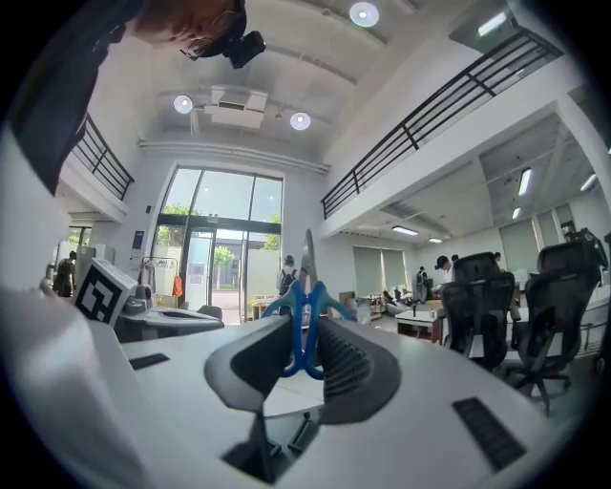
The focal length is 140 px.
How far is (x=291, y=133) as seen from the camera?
13.529 feet

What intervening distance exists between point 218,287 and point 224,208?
2150mm

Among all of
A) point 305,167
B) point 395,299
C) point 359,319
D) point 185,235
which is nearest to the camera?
point 185,235

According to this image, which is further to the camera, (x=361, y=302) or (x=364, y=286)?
(x=364, y=286)

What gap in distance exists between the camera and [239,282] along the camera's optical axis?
11.555ft

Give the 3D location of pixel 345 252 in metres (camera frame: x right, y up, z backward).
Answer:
(1.177, -0.202, -4.618)

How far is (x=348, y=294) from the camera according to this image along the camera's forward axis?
4347 millimetres

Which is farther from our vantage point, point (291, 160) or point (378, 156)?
point (291, 160)

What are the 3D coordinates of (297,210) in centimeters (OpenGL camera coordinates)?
(-34.7, 107.8, -426.0)

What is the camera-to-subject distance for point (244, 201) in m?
3.97

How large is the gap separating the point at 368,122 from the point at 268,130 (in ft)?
10.31

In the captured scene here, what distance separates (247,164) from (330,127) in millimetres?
2937

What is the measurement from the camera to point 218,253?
342.5 cm

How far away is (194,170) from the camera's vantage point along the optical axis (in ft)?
11.36

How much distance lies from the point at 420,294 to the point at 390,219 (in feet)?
13.89

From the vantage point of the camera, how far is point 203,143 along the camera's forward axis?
3051mm

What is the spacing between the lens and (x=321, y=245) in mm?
4319

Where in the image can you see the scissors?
[305,304]
